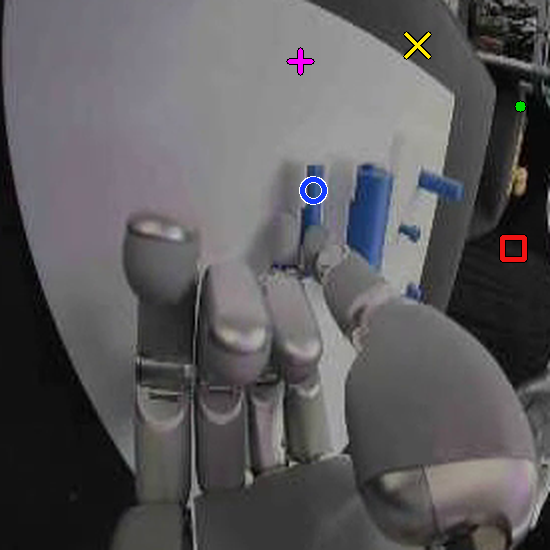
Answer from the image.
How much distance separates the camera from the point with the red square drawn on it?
86.1in
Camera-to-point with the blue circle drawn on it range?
5.1in
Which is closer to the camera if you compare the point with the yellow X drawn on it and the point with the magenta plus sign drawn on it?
the point with the magenta plus sign drawn on it
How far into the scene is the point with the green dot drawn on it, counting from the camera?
34.6in
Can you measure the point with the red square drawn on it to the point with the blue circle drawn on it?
130.2in
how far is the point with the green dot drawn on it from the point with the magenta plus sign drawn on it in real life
60.9in
